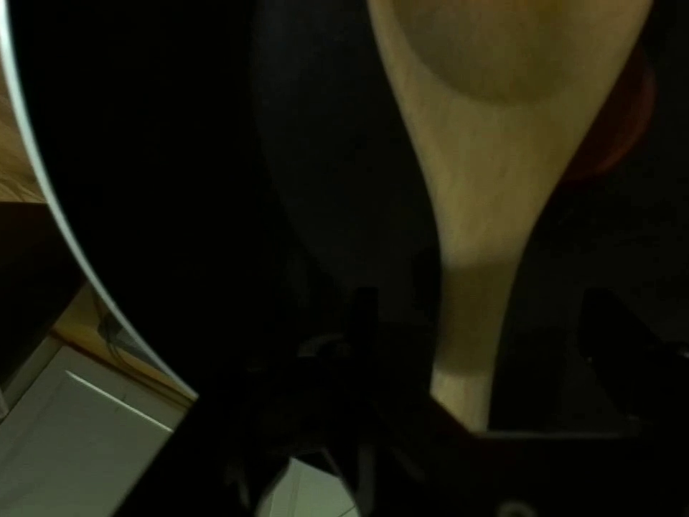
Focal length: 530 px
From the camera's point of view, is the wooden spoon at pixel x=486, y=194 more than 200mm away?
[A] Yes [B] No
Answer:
[B]
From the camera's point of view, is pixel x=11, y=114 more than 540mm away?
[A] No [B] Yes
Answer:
[B]
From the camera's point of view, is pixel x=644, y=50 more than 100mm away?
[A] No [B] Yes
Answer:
[B]
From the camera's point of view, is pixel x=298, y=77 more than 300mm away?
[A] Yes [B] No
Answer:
[B]
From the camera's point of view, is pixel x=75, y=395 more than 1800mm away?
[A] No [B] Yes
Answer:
[A]
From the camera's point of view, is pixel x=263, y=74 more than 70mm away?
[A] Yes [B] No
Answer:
[A]
